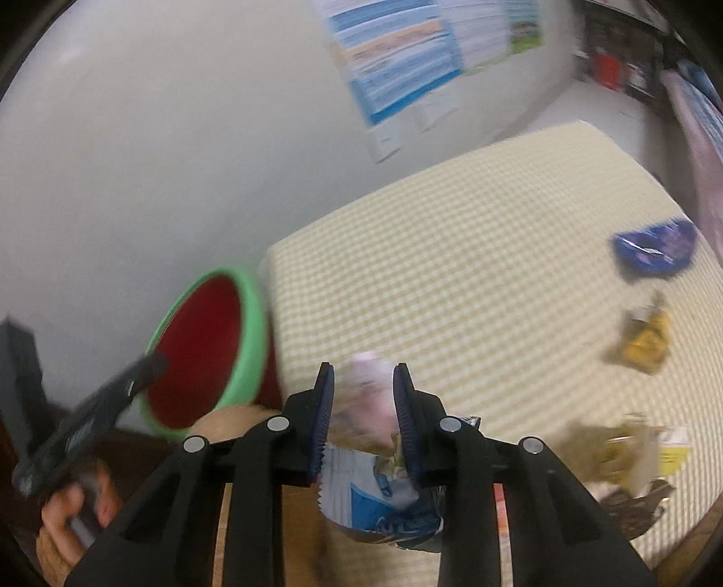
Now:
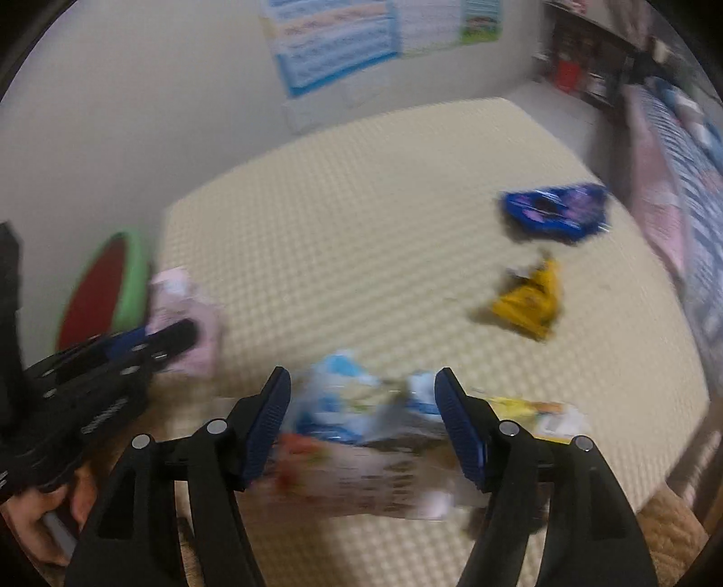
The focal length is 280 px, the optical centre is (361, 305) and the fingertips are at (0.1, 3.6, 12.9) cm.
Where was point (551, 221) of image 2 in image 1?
[655, 261]
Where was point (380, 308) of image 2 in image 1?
[532, 355]
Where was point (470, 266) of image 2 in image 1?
[597, 309]
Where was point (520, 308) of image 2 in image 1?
[644, 351]
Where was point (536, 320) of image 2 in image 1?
[653, 359]
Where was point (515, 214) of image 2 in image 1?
[627, 256]
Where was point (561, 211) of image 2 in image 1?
[659, 248]
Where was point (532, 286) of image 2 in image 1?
[651, 330]
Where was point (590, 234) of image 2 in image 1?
[683, 268]
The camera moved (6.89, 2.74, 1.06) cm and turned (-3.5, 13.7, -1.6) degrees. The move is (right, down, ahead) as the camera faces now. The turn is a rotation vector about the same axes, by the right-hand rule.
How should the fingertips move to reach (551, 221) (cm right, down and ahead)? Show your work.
Same point in image 1: (655, 261)
Lens distortion: too large to triangulate
Depth by eye ≈ 19.5 cm
Right of the camera ≈ 16.5 cm
Down from the camera ≈ -7.3 cm
From the fingertips = (right, down, depth) - fingertips = (16.5, -7.3, 19.5) - (0.1, 3.6, 12.9) = (16.4, -10.9, 6.6) cm
Between the fingers? no
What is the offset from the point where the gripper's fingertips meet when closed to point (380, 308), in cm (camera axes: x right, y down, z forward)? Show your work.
Same point in image 1: (532, 355)
Lens distortion: too large to triangulate
Depth by eye ≈ 20.2 cm
Right of the camera = (x - centre x) · depth / focal length = (380 - 361) · 20.2 / 280 = 1.4 cm
Down from the camera = (y - centre y) · depth / focal length = (308 - 305) · 20.2 / 280 = 0.2 cm
From the fingertips = (right, down, depth) - fingertips = (1.4, 0.2, 20.2) - (0.1, 3.6, 12.9) = (1.3, -3.4, 7.3) cm
Between the fingers? no
